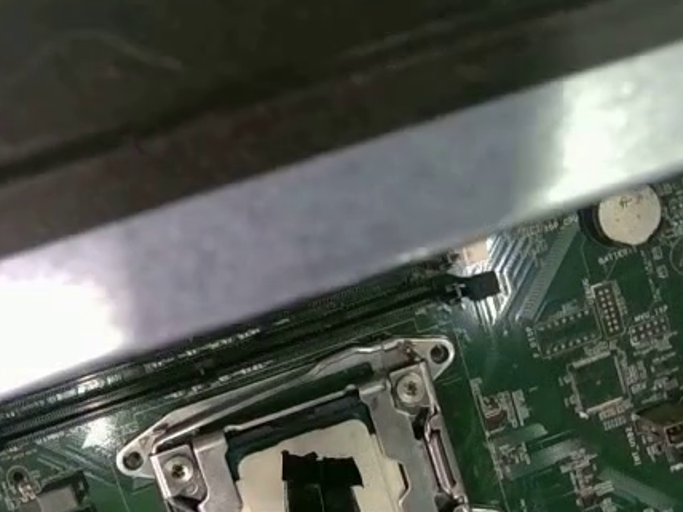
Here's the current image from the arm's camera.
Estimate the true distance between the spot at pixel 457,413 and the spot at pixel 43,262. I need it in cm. 18.1 centimeters
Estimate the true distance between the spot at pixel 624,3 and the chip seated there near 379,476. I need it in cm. 17.1 centimeters
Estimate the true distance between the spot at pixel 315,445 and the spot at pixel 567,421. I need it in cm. 8.1 centimeters
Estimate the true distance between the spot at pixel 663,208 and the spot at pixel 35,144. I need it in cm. 21.0 centimeters
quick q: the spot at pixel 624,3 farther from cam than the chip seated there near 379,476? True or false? false
